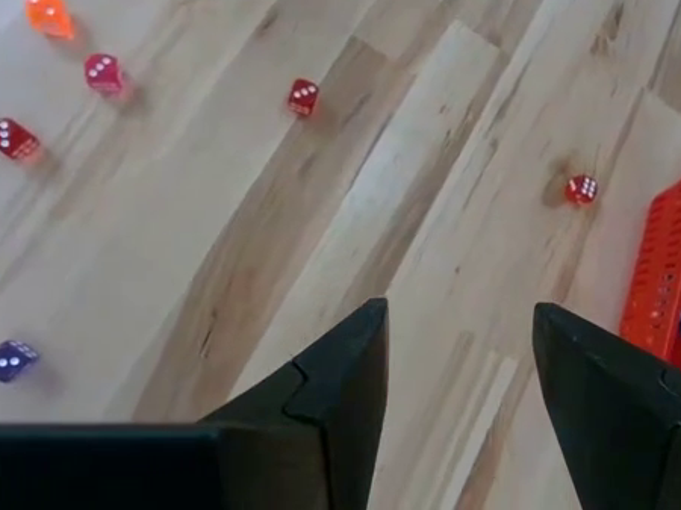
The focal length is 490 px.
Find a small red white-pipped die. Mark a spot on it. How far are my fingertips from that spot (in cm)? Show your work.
Where the fingertips would meet: at (461, 330), depth: about 11.0 cm
Small red white-pipped die: at (105, 74), depth: about 23.1 cm
Ahead = object depth - fingertip depth = 23.1 - 11.0 = 12.1 cm
Right of the fingertips: about -15.8 cm
Down from the fingertips: about -10.0 cm
Distance = sqrt(ahead^2 + right^2 + down^2) = sqrt(12.1^2 + (-15.8)^2 + (-10.0)^2) = 22.3 cm
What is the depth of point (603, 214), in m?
0.313
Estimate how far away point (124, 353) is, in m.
0.229
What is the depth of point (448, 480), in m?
0.263
